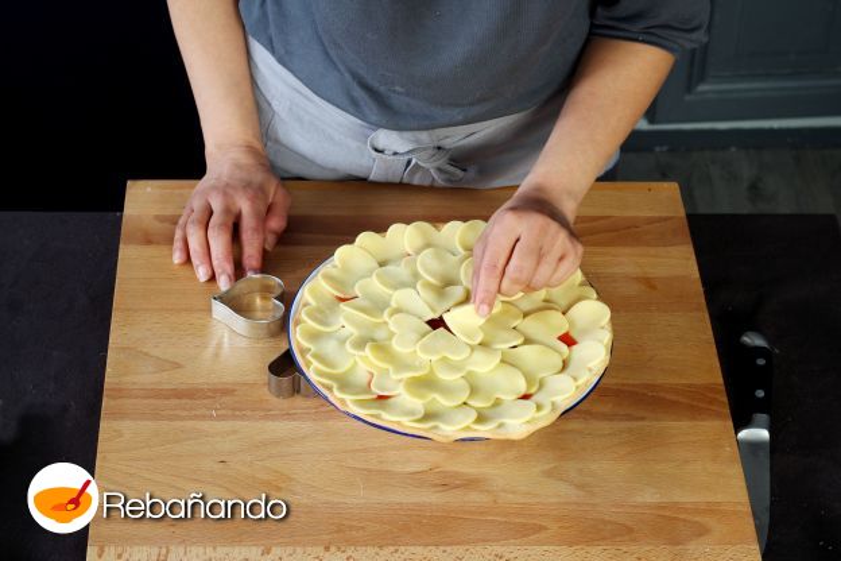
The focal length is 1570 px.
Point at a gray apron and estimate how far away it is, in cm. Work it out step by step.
Location: (383, 149)
Opposite edges: (262, 122), (609, 167)
Apparent size = √((609 - 262)² + (167 - 122)²) = 350 px
True size ≈ 32.7 cm
Depth = focal length · true size / apparent size = 1570 · 32.7 / 350 = 146.7 cm
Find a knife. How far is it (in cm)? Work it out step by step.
Location: (758, 429)
Opposite edges: (755, 332), (760, 550)
Apparent size = √((760 - 755)² + (550 - 332)²) = 218 px
True size ≈ 20.9 cm
Depth = focal length · true size / apparent size = 1570 · 20.9 / 218 = 150.5 cm
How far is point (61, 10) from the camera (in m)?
1.92
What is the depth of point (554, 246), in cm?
127.6
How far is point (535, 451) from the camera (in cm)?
123.9
